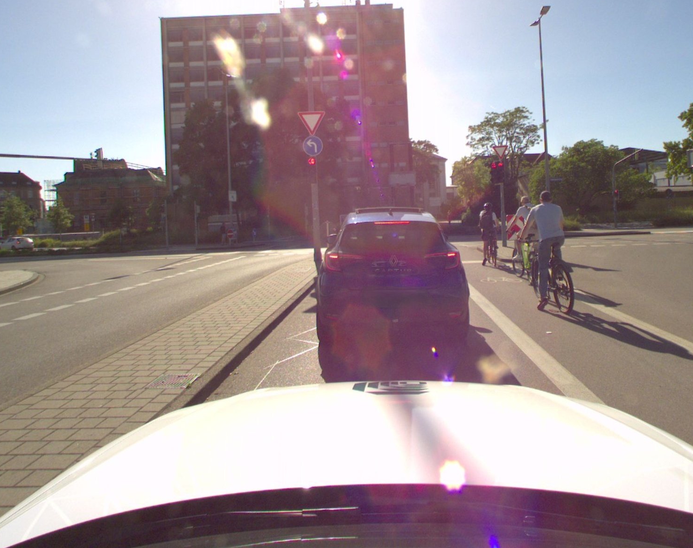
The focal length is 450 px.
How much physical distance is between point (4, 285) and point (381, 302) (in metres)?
13.3

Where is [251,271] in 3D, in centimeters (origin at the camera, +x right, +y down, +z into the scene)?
(-264, -12, 1319)

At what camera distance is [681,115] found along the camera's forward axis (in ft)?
142

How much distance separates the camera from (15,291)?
12.8 meters

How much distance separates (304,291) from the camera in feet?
28.1

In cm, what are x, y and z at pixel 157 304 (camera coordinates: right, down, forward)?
(-340, 50, 871)

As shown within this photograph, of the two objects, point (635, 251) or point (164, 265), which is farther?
point (164, 265)

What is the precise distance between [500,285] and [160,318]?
6.22 metres

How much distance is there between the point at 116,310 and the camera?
27.3 ft

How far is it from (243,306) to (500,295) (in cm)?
439

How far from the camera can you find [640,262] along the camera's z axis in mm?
11587

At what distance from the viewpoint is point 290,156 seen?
164 feet

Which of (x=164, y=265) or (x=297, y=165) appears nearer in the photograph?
(x=164, y=265)

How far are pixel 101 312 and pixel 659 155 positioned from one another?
275 feet

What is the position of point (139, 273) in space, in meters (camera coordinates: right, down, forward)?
(-6.58, -0.12, 15.32)

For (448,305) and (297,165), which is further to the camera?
(297,165)

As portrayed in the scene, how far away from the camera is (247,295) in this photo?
8.27 meters

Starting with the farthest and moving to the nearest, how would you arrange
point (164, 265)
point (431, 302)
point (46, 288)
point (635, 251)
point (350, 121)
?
point (350, 121), point (164, 265), point (635, 251), point (46, 288), point (431, 302)

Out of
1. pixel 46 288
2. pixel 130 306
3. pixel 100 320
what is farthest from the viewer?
pixel 46 288

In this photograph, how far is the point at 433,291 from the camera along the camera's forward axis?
499cm

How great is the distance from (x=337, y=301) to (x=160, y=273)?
36.3ft

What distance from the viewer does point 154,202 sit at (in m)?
78.3

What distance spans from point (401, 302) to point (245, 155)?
5019 cm
